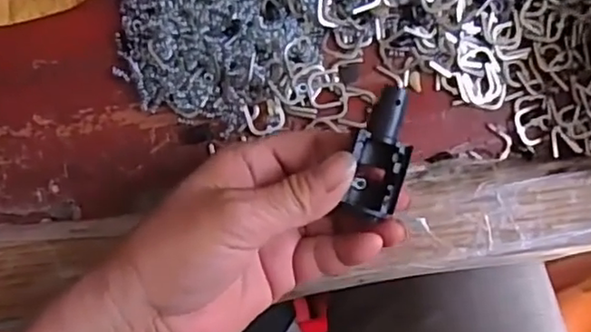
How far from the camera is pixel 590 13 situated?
0.308 metres

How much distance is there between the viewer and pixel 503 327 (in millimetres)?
412

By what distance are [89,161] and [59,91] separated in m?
0.038

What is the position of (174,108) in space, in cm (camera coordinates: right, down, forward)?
(-5.8, -2.8, 30.5)

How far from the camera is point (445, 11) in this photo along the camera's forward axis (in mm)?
308

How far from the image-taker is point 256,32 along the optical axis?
299mm

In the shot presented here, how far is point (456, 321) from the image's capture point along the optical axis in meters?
0.416

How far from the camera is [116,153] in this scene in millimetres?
306

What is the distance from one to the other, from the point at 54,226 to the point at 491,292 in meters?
0.276

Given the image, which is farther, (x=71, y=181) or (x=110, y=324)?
(x=71, y=181)

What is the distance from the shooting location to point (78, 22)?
0.306 meters

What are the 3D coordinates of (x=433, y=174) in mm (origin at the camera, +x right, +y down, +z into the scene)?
(66, 4, 304)

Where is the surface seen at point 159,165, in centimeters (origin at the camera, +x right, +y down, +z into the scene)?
(-6.5, 0.0, 30.4)

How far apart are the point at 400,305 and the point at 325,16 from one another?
21.3 centimetres

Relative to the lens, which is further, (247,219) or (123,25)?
(123,25)

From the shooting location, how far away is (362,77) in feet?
1.022

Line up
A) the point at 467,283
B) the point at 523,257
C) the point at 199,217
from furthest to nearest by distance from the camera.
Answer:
the point at 467,283
the point at 523,257
the point at 199,217

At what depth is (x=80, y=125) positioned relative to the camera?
30.8 cm

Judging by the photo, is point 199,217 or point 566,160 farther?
point 566,160

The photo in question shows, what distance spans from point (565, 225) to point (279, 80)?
5.99 inches

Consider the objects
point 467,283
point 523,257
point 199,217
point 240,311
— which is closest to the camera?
point 199,217

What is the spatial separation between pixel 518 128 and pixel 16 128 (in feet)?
0.804

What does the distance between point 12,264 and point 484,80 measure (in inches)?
9.43
